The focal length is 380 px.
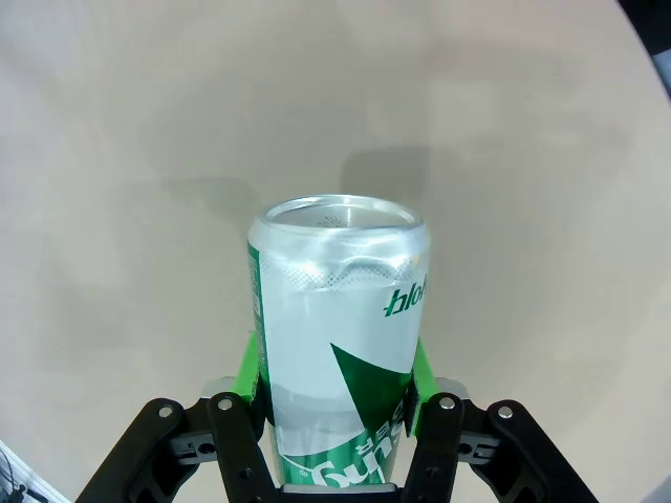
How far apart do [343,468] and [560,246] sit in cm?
16.0

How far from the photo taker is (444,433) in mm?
88

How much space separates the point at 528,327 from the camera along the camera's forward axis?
198 mm

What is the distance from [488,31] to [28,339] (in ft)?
1.084

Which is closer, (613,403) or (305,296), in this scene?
(305,296)

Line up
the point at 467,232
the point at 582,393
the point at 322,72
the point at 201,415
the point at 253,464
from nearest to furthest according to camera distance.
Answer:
the point at 253,464 → the point at 201,415 → the point at 322,72 → the point at 467,232 → the point at 582,393

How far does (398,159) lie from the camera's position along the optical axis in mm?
170

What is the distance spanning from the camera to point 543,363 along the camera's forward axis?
0.206 m

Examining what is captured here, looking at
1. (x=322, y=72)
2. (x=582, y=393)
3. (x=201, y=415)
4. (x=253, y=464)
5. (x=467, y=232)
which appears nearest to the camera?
(x=253, y=464)

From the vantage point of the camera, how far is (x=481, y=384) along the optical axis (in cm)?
20.8

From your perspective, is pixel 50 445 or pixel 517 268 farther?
pixel 50 445

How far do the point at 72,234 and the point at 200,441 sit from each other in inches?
5.93

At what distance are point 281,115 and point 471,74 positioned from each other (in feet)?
0.303

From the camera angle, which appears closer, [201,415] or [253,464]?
[253,464]

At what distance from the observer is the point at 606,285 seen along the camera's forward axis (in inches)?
7.60

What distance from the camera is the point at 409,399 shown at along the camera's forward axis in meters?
0.121

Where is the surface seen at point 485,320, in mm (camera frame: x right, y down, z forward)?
(81, 33, 196)

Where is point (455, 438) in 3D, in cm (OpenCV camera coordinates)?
(3.0, 4.5, 8.5)

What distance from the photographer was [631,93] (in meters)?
0.159

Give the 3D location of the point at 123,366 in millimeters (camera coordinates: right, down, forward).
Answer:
(-129, 65, 198)

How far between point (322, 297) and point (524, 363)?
171 millimetres

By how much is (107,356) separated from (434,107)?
0.228 m

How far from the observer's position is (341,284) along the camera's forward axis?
0.092 m
